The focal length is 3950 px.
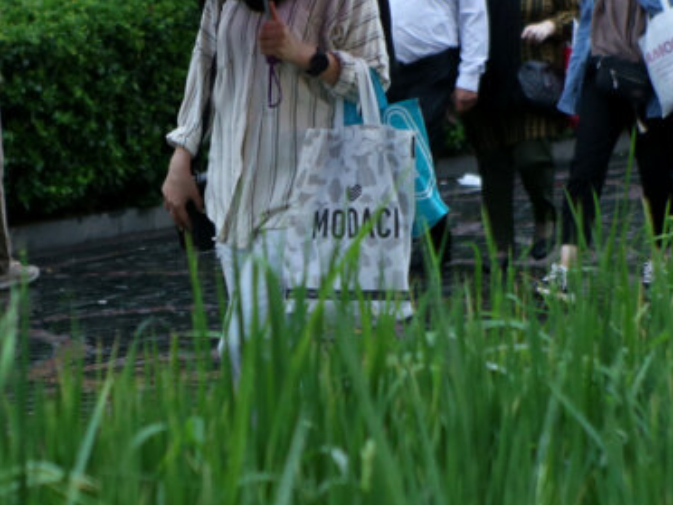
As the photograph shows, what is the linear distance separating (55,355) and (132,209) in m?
6.73

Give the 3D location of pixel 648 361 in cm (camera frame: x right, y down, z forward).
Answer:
(53, 18, 669)

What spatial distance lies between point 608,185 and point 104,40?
350 centimetres

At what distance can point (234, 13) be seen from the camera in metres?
10.2

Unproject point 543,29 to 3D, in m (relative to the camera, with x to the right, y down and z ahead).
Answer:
(0.89, -0.96, 16.96)

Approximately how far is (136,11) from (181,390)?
540 inches

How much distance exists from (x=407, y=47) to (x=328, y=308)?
880cm

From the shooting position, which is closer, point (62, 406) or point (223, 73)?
point (62, 406)

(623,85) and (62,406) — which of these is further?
(623,85)

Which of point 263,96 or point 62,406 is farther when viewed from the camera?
point 263,96

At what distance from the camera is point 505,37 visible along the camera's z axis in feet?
56.6

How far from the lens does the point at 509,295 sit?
762 cm

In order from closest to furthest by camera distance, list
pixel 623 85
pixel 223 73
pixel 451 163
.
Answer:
pixel 223 73 < pixel 623 85 < pixel 451 163

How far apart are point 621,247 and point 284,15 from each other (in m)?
2.39

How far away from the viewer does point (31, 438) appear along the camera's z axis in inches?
238

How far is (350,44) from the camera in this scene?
33.5ft

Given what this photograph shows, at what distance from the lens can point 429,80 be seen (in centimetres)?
1662

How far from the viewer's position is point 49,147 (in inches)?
750

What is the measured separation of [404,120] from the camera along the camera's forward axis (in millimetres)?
10320

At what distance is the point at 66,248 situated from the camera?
758 inches

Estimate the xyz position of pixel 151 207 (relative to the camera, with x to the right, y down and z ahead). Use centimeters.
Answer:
(-96, -23, 2035)

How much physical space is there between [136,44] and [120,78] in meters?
0.26

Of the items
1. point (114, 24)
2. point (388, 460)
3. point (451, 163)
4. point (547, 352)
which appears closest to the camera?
point (388, 460)
